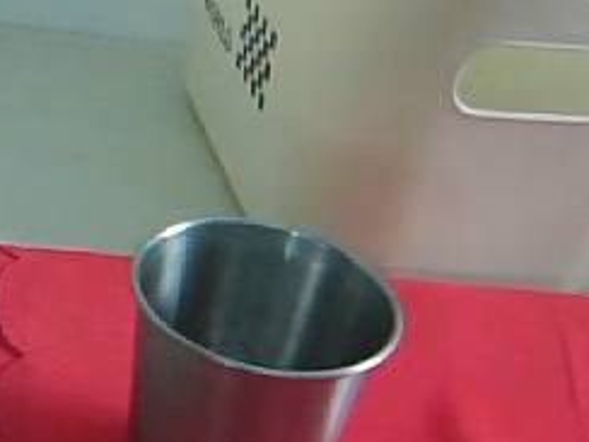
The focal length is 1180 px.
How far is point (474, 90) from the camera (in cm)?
46.2
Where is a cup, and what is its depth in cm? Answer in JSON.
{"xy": [264, 329], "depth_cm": 36.2}
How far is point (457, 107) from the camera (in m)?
0.417
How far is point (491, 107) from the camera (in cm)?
47.3
